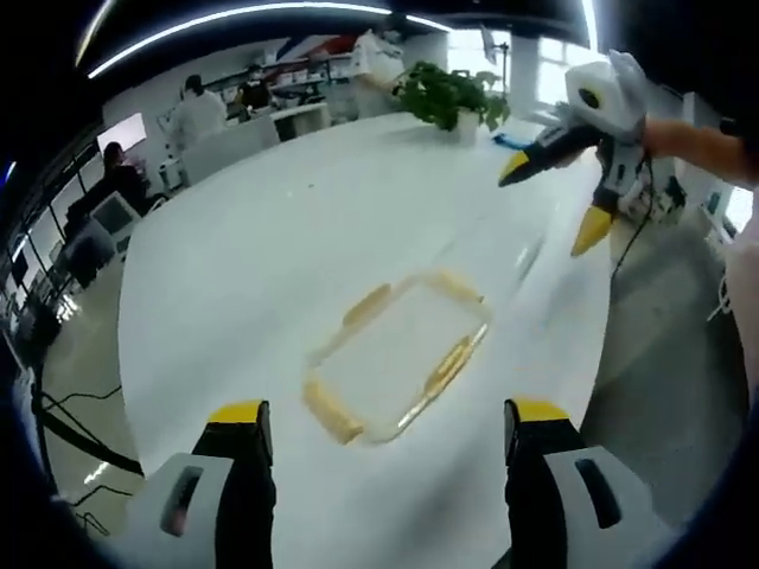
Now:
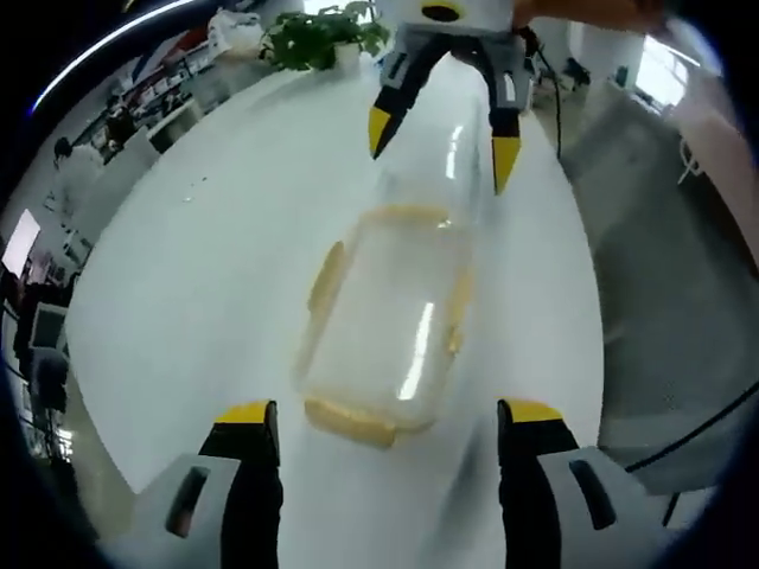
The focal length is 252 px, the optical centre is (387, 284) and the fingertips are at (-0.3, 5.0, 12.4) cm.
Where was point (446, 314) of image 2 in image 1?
[438, 368]
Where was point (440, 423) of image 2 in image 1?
[400, 444]
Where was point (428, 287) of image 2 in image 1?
[439, 344]
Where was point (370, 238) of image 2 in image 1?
[415, 290]
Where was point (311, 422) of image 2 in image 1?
[303, 397]
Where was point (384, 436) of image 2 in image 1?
[345, 432]
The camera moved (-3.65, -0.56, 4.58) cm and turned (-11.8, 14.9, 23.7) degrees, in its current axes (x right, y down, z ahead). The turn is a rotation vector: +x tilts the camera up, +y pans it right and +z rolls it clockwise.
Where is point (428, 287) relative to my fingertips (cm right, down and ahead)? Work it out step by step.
Match in image 1: (439, 344)
Lens distortion: small
With the camera's turn undone = (439, 344) rotated by (11.8, -14.9, -23.7) degrees = (382, 280)
Shift in x = 382 - 428 = -46 px
Pixels from centre = 382 - 387 = -5 px
Depth = (focal length * move right - pixels from centre * move ahead) / shift = (252 * (-3.65) - (-5) * 4.58) / (-46) = (-919.8 - (-22.9)) / (-46) = -896.9 / (-46) = 19.5 cm
Right of the camera = (x - centre x) * depth / focal length = (428 - 387) * 19.5 / 252 = 3.2 cm
Down from the camera = (y - centre y) * depth / focal length = (287 - 284) * 19.5 / 252 = 0.2 cm
Offset = (right, down, depth) - fingertips = (3.2, 0.2, 19.5) - (-0.3, 5.0, 12.4) = (3.5, -4.8, 7.1) cm
Is that point where the fingertips would close? no
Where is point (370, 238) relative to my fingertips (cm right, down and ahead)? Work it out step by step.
Match in image 1: (415, 290)
Lens distortion: small
With the camera's turn undone = (415, 290) rotated by (11.8, -14.9, -23.7) degrees = (340, 240)
Shift in x = 340 - 370 = -30 px
Pixels from centre = 340 - 387 = -47 px
Depth = (focal length * move right - pixels from centre * move ahead) / shift = (252 * (-3.65) - (-47) * 4.58) / (-30) = (-919.8 - (-215.26)) / (-30) = -704.54 / (-30) = 23.5 cm
Right of the camera = (x - centre x) * depth / focal length = (370 - 387) * 23.5 / 252 = -1.6 cm
Down from the camera = (y - centre y) * depth / focal length = (238 - 284) * 23.5 / 252 = -4.3 cm
Offset = (right, down, depth) - fingertips = (-1.6, -4.3, 23.5) - (-0.3, 5.0, 12.4) = (-1.3, -9.3, 11.1) cm
Is that point where the fingertips would close? no
